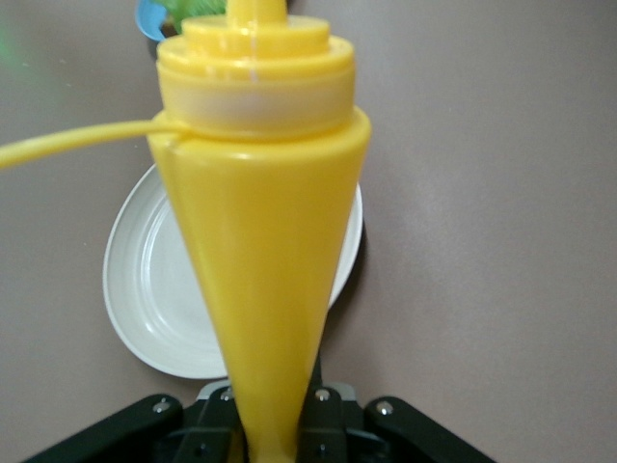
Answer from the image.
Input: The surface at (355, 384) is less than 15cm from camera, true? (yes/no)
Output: No.
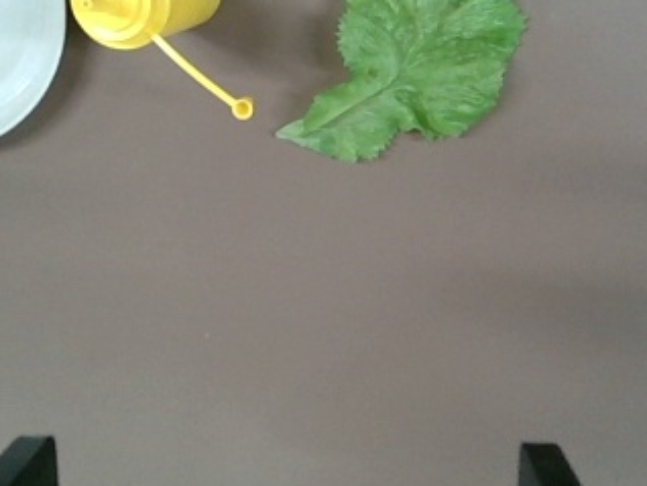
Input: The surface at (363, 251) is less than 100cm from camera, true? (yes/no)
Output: Yes.
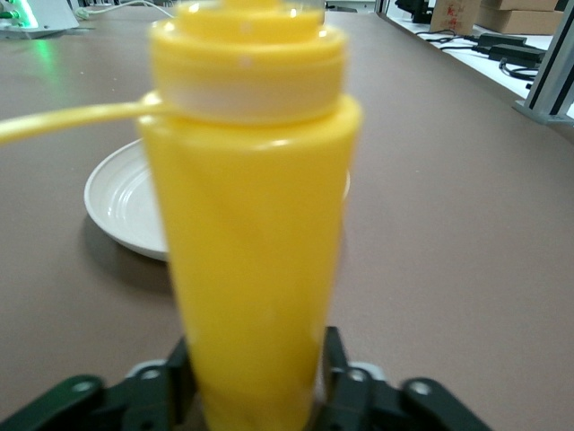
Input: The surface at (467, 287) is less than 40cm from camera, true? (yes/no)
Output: Yes.
